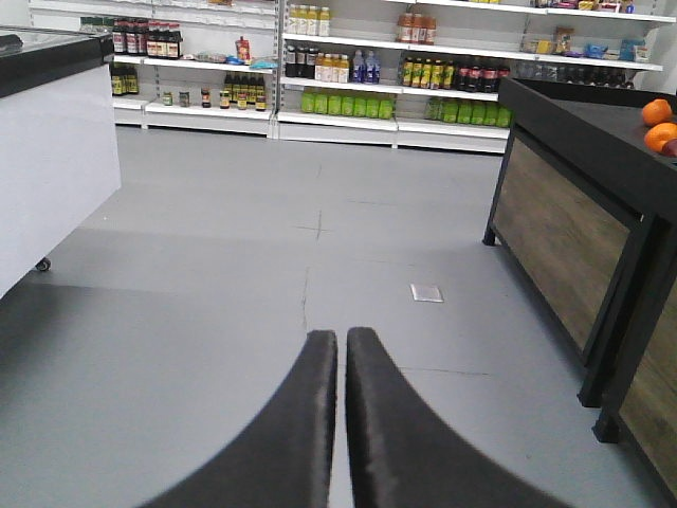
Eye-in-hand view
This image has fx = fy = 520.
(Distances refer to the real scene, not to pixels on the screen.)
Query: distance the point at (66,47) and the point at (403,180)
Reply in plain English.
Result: The 3D distance between the point at (66,47) and the point at (403,180) comes to 2.184 meters.
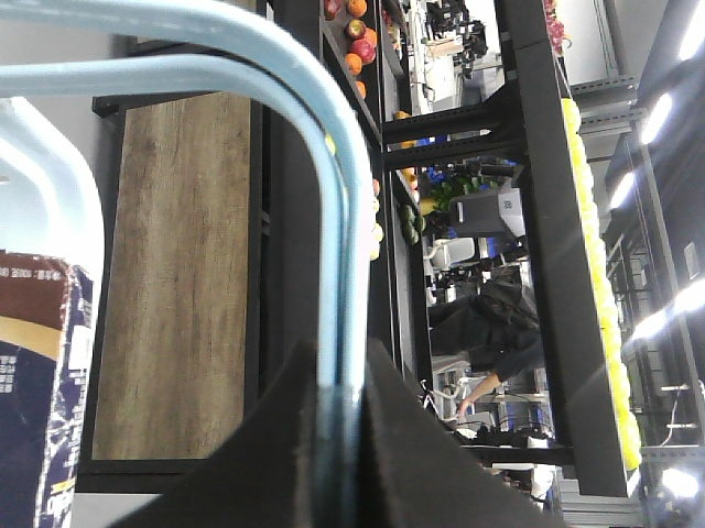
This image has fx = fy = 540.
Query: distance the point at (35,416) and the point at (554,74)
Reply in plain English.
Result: The 3D distance between the point at (35,416) and the point at (554,74) comes to 1.609 meters.
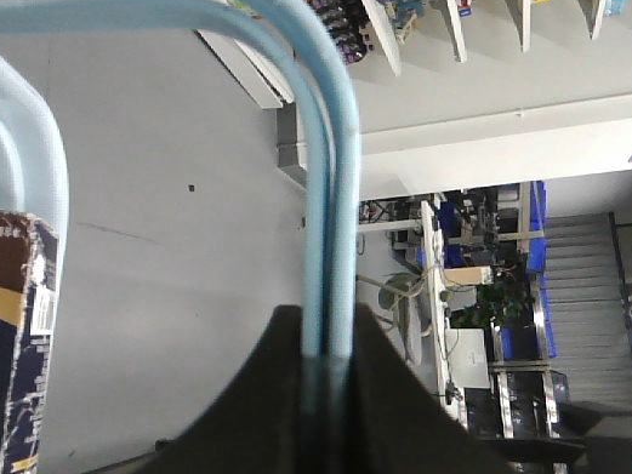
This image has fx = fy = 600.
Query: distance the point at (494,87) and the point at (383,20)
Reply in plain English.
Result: The 3D distance between the point at (494,87) and the point at (383,20) comes to 0.688 meters.
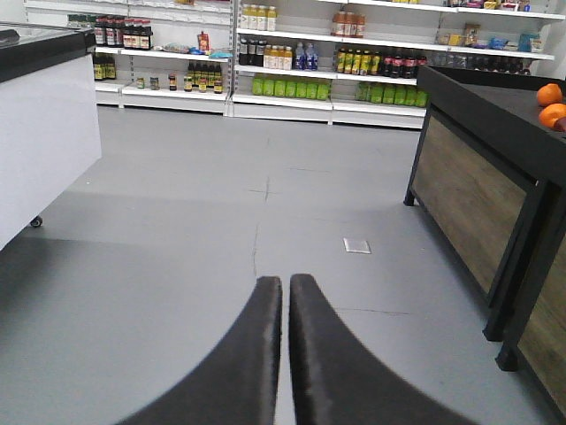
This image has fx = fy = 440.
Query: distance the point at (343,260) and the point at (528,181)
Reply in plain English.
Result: The 3D distance between the point at (343,260) and the point at (528,181) comes to 0.806 meters.
